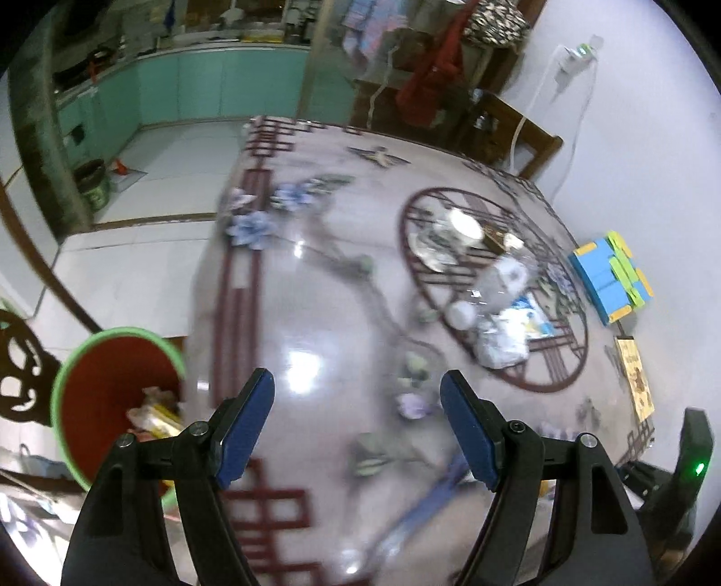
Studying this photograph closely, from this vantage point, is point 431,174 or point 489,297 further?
point 431,174

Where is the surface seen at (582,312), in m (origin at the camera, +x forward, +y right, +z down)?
(0.427, 0.469, 0.033)

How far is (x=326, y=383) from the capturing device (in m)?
0.238

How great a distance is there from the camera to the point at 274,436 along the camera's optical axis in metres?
0.199

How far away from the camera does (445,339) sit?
29.9cm

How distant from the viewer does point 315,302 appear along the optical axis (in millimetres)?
281

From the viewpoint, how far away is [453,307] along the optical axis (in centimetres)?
29.7

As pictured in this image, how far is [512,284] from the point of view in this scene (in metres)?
0.311

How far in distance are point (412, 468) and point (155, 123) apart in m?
2.900

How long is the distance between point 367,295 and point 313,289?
0.059 meters

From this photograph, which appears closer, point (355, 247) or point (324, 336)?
point (324, 336)

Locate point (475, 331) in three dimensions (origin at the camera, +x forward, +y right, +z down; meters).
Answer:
(0.304, 0.141, 0.041)

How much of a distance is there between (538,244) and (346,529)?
24.13 inches

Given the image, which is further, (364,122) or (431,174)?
(364,122)

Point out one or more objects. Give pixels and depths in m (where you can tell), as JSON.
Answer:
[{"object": "yellow card", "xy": [636, 379]}, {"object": "green-rimmed red trash bin", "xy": [104, 374]}, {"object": "patterned table", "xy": [316, 316], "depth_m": 0.273}]

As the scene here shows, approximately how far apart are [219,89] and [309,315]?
96.59 inches

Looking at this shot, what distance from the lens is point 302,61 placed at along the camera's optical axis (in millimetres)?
1592

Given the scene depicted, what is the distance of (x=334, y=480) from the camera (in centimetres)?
19.1
